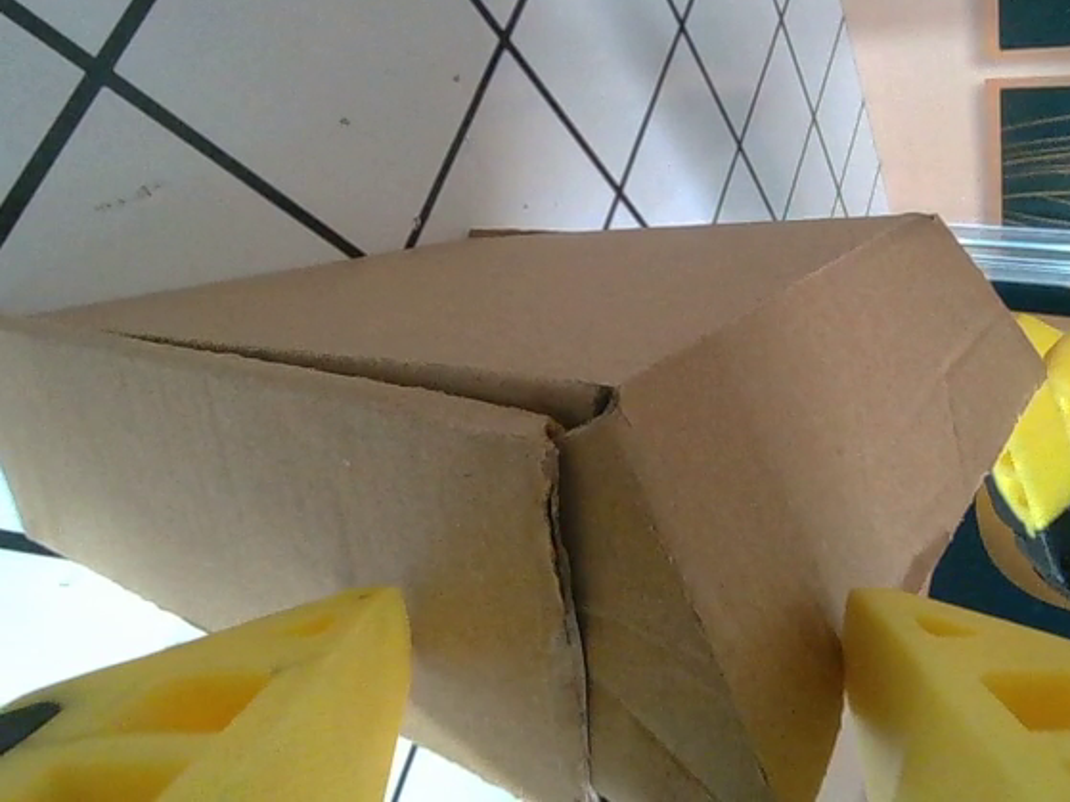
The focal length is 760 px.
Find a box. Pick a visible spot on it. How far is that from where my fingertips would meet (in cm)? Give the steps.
Where the fingertips would meet: at (620, 622), depth ≈ 9.4 cm
Box: at (728, 439), depth ≈ 8.8 cm
Ahead = object depth - fingertip depth = 8.8 - 9.4 = -0.6 cm
Right of the fingertips ≈ 1.2 cm
Down from the fingertips ≈ -2.3 cm
Straight-line distance = √(ahead² + right² + down²) = √((-0.6)² + 1.2² + (-2.3)²) = 2.7 cm
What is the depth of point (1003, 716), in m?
0.062
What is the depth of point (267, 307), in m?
0.149
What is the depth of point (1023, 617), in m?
0.671
